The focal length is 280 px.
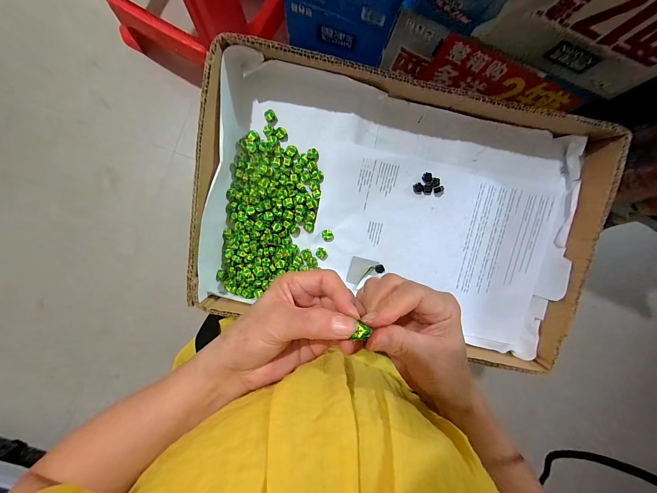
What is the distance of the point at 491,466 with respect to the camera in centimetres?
24.6

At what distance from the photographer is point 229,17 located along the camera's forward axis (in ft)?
1.785

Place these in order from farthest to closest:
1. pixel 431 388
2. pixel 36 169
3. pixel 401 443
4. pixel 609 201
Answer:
1. pixel 36 169
2. pixel 609 201
3. pixel 431 388
4. pixel 401 443

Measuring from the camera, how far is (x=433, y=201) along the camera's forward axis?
34.9cm

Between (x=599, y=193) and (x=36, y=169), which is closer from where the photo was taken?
(x=599, y=193)

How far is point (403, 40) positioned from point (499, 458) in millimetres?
494

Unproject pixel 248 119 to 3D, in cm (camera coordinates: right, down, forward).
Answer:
(-9.4, -14.9, 32.7)

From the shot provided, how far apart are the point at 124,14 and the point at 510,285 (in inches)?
36.56

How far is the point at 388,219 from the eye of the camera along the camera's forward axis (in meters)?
0.352

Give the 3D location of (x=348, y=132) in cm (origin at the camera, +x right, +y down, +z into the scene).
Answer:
(2.4, -13.5, 32.8)

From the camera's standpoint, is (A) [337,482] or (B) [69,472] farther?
(B) [69,472]

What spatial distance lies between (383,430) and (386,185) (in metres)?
0.258

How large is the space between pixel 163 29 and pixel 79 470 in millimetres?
789

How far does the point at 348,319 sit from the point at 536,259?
1.007ft

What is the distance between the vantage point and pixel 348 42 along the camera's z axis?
1.818 ft

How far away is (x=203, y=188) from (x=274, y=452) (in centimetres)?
24.1

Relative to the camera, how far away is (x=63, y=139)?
69.1 centimetres

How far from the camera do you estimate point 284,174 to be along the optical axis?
1.081 feet

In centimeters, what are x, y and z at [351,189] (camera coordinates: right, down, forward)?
(2.8, -7.0, 33.9)

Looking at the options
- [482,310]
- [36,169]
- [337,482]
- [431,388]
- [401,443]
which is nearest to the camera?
[337,482]

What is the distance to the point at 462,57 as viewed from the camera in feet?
1.206

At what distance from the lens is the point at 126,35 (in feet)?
2.265

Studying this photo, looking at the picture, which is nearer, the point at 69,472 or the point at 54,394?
the point at 69,472
